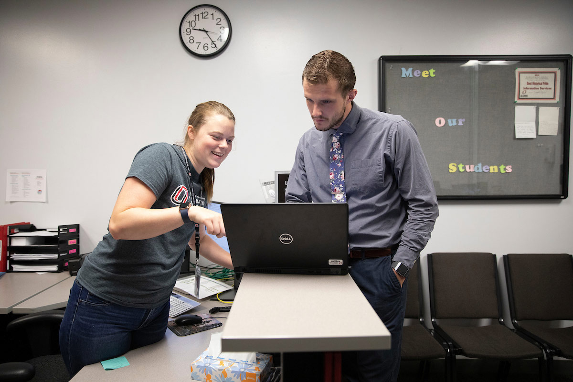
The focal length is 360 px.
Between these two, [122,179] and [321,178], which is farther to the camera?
[122,179]

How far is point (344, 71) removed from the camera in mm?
1275

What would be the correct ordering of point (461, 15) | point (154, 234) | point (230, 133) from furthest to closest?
point (461, 15) → point (230, 133) → point (154, 234)

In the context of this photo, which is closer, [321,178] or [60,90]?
[321,178]

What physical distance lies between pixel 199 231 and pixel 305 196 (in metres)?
0.48

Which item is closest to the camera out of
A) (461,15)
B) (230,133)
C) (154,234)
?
(154,234)

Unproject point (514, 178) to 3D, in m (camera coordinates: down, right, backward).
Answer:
(-0.09, 1.63, -2.54)

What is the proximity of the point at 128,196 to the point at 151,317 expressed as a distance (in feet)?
1.63

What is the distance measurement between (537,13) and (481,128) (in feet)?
2.99

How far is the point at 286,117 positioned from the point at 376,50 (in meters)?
0.81

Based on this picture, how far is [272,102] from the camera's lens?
8.53 feet

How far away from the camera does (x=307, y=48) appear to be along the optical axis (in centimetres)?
256

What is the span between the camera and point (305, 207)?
93 centimetres

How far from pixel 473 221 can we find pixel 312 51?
5.59 ft

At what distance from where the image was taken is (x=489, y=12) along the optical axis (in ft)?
8.30

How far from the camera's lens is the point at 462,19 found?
2537 millimetres

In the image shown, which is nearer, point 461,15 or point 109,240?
point 109,240

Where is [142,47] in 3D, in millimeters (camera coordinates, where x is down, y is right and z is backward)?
(-1036, -1036, -2559)

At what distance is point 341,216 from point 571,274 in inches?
95.6

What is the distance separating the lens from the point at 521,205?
2584 millimetres

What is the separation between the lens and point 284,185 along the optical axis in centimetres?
222

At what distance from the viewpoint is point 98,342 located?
1163 millimetres

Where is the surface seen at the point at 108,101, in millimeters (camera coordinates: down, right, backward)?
(-650, -1292, -2582)
